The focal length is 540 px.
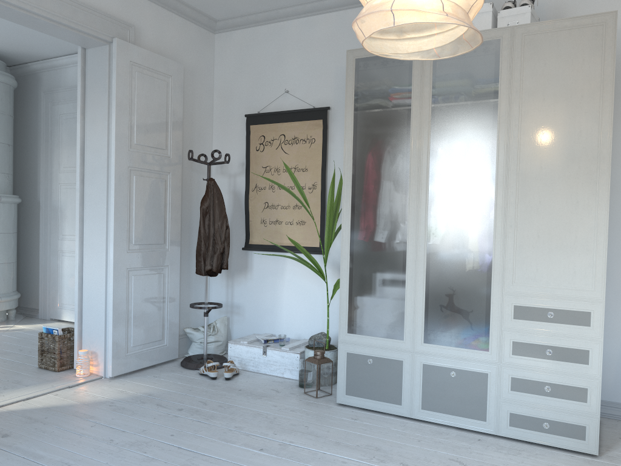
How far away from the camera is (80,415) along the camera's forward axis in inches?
120

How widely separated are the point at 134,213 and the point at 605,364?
325cm

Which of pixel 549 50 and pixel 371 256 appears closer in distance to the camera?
pixel 549 50

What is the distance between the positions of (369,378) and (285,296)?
1326mm

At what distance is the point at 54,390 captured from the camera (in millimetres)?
3452

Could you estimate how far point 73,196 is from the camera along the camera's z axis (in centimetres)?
566

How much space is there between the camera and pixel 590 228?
2.65 meters

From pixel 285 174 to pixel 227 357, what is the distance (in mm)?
1582

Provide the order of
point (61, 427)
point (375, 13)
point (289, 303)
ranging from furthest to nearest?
point (289, 303) > point (61, 427) > point (375, 13)

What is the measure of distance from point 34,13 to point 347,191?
2149 mm

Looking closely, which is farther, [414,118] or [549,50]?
[414,118]

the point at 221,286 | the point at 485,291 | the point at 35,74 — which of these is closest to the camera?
the point at 221,286

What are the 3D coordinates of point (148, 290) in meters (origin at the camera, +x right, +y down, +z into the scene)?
(-1.20, 0.36, 4.00)

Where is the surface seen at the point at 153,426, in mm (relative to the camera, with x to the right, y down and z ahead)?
(-852, 993, 2913)

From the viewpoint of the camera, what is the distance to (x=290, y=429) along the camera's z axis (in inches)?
115

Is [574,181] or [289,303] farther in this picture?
[289,303]

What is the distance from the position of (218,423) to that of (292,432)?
0.42 meters

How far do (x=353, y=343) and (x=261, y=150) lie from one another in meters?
1.90

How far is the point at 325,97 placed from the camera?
4170 mm

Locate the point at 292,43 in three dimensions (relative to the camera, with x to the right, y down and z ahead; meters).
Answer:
(-0.14, -1.60, 4.31)

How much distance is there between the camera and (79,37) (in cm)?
357

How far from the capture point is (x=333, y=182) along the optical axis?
144 inches

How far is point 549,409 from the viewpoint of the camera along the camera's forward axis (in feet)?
9.03
